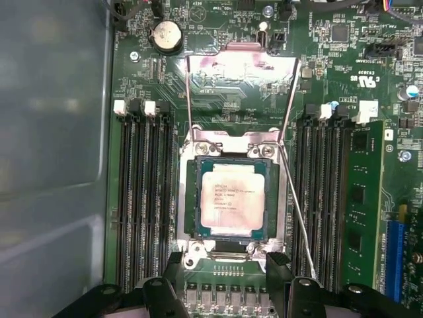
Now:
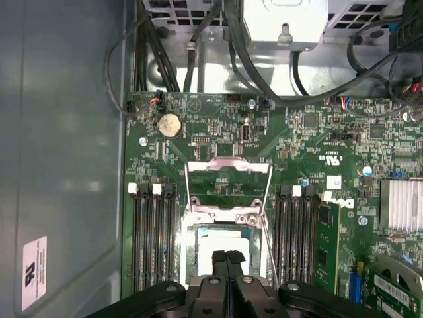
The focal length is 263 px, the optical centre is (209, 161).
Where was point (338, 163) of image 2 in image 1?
[373, 85]
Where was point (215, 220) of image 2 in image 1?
[222, 152]
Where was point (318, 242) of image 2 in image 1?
[351, 178]
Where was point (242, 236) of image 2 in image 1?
[255, 172]
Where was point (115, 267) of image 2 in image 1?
[98, 210]
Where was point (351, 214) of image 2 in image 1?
[390, 148]
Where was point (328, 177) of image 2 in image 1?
[361, 102]
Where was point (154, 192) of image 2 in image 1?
[146, 111]
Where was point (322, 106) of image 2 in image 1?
[354, 16]
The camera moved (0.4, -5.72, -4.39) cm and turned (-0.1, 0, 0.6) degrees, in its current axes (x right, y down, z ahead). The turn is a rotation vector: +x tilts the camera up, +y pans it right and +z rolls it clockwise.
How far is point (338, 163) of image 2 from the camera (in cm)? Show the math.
Match in image 1: (373, 85)
Lens distortion: small
Without the rotation = (373, 85) rotated by (0.1, 0, -0.6) degrees = (372, 83)
Shift in y = 83 - 163 = -80 px
Pixels from centre = 83 - 161 = -78 px
Depth = (focal length * move down - pixels from centre * move ahead) / shift = (263 * (-5.72) - (-78) * (-4.39)) / (-80) = (-1504.36 - 342.42) / (-80) = -1846.78 / (-80) = 23.1 cm
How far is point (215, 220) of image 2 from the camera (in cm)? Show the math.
Match in image 1: (222, 152)
Lens distortion: small
Without the rotation = (222, 152) rotated by (0.1, 0, -0.6) degrees = (222, 151)
Shift in y = 151 - 220 = -69 px
Pixels from centre = 151 - 161 = -10 px
Depth = (focal length * move down - pixels from centre * move ahead) / shift = (263 * (-5.72) - (-10) * (-4.39)) / (-69) = (-1504.36 - 43.9) / (-69) = -1548.26 / (-69) = 22.4 cm
